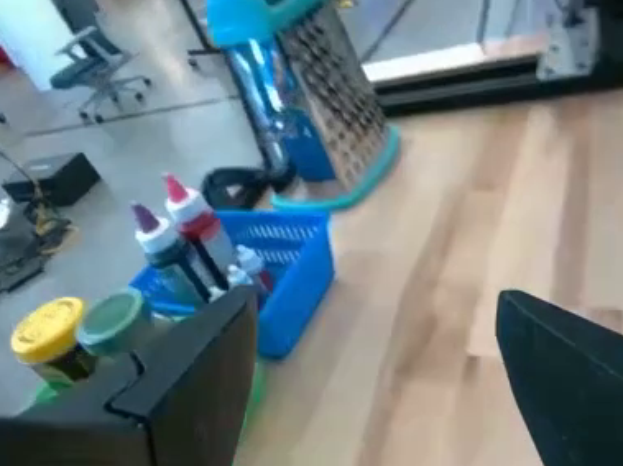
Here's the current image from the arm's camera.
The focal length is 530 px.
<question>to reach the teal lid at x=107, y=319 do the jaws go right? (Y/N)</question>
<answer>N</answer>
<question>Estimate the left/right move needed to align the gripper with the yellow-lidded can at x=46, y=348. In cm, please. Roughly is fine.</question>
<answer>18 centimetres to the left</answer>
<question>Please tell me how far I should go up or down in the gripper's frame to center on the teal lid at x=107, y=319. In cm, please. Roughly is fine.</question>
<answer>11 centimetres down</answer>
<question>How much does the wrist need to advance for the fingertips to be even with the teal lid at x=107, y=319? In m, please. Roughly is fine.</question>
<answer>0.18 metres</answer>
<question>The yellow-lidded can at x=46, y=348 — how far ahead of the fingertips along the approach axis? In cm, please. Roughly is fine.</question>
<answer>17 centimetres</answer>
